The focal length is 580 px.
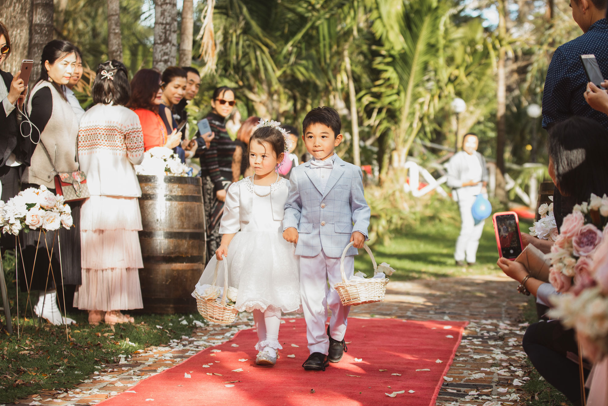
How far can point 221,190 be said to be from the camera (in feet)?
20.1

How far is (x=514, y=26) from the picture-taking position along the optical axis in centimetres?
2469

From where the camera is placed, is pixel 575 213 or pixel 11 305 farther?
pixel 11 305

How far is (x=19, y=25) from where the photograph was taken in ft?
17.8

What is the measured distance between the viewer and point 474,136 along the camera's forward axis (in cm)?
893

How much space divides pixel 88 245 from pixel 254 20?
25.7 feet

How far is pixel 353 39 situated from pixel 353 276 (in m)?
10.8

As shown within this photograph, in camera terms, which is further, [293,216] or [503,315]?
[503,315]

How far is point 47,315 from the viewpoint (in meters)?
4.59

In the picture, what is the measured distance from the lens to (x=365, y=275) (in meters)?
3.82

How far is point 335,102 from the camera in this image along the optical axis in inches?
575

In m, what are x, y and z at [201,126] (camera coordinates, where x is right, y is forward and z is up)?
(-1.05, 5.98, 0.79)

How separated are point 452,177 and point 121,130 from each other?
569cm

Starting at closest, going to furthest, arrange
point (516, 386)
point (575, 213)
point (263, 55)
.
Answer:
point (575, 213) < point (516, 386) < point (263, 55)

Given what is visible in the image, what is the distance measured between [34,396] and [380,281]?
2.05 metres

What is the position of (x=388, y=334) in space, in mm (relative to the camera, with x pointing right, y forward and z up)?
(713, 4871, -1103)

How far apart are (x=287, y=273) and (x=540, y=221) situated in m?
1.61

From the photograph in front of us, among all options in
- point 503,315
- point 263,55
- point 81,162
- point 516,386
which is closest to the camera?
point 516,386

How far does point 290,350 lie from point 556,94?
101 inches

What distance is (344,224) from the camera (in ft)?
12.7

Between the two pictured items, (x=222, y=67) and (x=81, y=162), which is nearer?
(x=81, y=162)

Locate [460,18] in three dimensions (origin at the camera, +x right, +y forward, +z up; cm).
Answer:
(651, 2407, 764)

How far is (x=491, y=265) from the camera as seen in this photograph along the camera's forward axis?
9.49 meters
